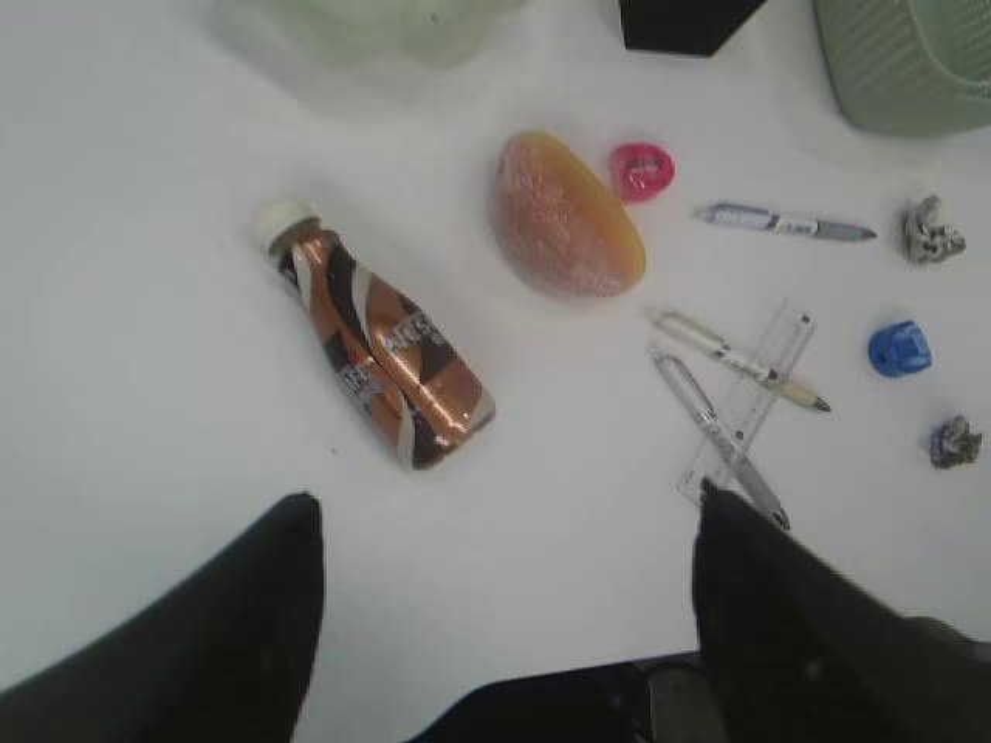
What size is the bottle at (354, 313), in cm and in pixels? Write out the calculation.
Actual size ≈ 15.9 cm
Edge pixels: (273, 209), (459, 447)
Apparent size = √((459 - 273)² + (447 - 209)²) = 302 px
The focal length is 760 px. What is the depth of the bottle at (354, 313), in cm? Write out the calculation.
Distance = focal length · actual size / apparent size = 760 · 15.9 / 302 = 40.0 cm
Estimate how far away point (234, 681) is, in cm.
8.4
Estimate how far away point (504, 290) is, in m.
0.469
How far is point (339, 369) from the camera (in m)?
0.391
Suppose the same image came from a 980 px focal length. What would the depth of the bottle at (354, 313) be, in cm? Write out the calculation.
Distance = focal length · actual size / apparent size = 980 · 15.9 / 302 = 51.6 cm
